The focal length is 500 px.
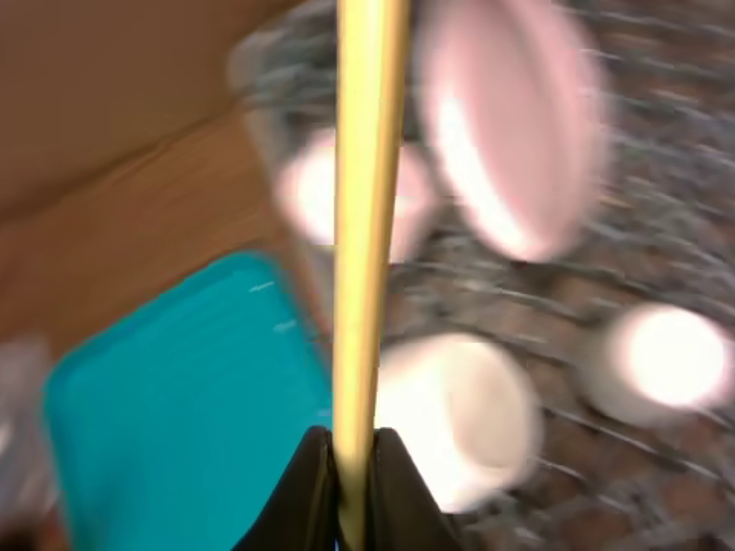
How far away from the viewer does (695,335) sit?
0.278m

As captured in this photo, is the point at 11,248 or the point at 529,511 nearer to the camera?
the point at 529,511

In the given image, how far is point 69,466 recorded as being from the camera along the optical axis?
49.1 centimetres

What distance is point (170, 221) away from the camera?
1.748 ft

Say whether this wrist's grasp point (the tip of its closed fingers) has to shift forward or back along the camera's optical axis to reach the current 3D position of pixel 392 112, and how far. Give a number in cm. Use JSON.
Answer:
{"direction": "back", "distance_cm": 3.3}

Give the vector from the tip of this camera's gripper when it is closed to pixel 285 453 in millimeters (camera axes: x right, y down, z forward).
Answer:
(-70, 124, 345)

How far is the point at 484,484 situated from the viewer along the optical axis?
291mm

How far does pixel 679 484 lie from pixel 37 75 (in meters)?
0.604

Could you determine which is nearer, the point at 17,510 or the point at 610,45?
the point at 610,45

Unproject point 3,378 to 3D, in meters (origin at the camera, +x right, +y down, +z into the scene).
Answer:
(-0.406, 0.116, 0.537)

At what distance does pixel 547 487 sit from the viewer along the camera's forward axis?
380mm

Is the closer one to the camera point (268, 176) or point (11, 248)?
point (268, 176)

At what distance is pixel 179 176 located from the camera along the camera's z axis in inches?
21.36

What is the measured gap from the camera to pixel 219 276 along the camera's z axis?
49.8 cm

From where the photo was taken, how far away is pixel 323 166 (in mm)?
347

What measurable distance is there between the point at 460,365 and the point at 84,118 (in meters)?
0.439

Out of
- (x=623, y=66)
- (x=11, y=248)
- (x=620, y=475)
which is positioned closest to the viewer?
(x=620, y=475)

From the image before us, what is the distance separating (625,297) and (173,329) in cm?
41.4

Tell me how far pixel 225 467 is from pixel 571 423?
11.84 inches

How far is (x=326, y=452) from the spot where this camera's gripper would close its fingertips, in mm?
12

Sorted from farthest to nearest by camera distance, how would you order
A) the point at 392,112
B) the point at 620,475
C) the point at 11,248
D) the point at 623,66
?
the point at 11,248
the point at 623,66
the point at 620,475
the point at 392,112

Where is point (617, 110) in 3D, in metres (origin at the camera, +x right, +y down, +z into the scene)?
(0.207, -0.137, 0.416)

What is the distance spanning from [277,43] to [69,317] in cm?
37.5

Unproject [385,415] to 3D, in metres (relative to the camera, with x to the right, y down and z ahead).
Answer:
(0.011, 0.087, 0.310)

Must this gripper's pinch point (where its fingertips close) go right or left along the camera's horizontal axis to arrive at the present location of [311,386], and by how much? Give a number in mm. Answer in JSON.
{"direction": "left", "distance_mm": 47}

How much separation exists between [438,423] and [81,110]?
0.447m

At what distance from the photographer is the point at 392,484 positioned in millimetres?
71
